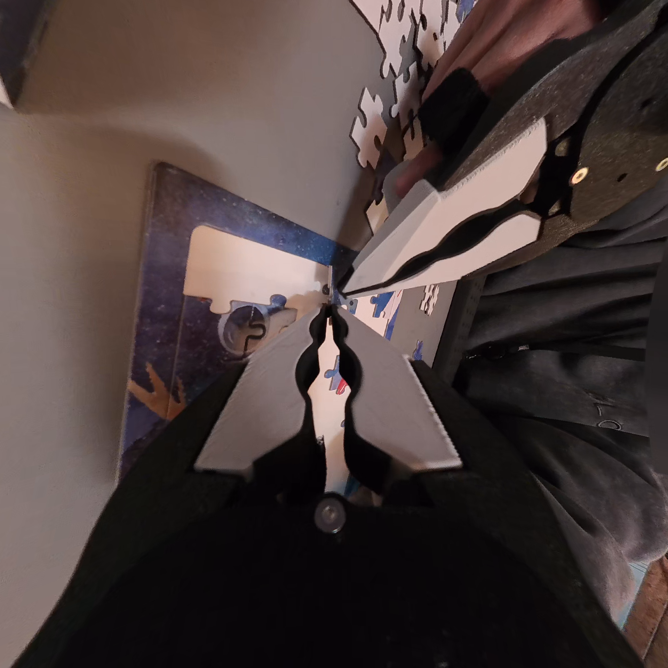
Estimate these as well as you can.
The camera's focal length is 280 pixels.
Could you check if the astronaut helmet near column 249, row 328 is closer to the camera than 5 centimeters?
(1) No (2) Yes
1

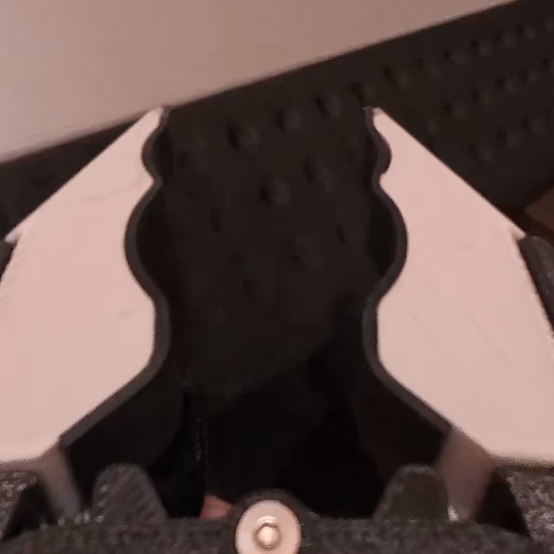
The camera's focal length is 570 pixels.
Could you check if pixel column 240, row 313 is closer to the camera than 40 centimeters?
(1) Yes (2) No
1

